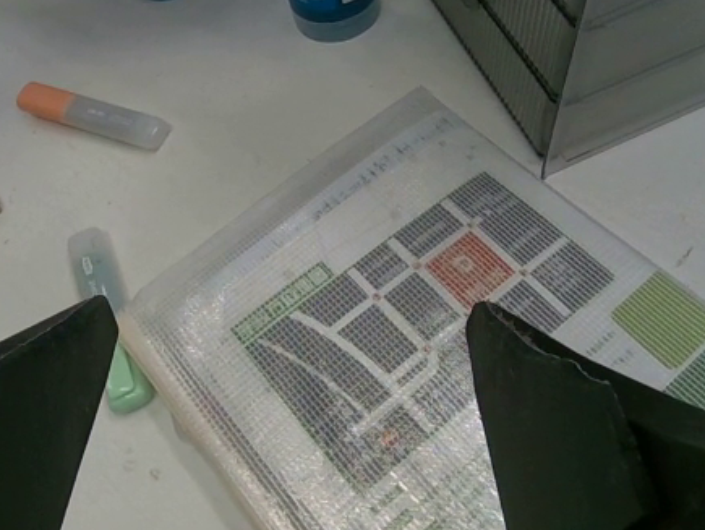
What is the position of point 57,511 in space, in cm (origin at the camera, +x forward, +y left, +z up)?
(11.8, 5.6, -4.7)

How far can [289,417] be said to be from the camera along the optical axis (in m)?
0.310

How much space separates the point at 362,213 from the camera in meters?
0.363

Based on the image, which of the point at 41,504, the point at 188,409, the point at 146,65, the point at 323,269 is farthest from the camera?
the point at 146,65

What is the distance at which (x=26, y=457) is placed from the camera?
10.5 centimetres

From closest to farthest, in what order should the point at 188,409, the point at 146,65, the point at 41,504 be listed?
the point at 41,504 < the point at 188,409 < the point at 146,65

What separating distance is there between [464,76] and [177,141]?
19.3 cm

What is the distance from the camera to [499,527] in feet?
0.927

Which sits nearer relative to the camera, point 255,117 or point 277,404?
point 277,404

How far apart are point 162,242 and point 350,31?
0.194 metres

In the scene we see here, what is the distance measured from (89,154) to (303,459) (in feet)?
0.847

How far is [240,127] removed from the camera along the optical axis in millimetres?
415

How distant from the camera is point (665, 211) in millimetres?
353

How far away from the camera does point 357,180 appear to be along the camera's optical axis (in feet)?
1.230

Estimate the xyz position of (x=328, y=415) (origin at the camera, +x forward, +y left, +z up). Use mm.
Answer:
(309, 12, -73)

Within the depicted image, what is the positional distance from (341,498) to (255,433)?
0.051 m

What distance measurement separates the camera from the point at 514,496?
0.120 metres

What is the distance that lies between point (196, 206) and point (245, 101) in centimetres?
8.6

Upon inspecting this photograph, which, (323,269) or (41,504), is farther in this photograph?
(323,269)

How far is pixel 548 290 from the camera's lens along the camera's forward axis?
33.1 cm

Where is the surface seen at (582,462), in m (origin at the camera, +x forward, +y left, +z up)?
(0.091, -0.032, -0.027)

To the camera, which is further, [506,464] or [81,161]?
[81,161]

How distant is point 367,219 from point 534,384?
25.7 centimetres
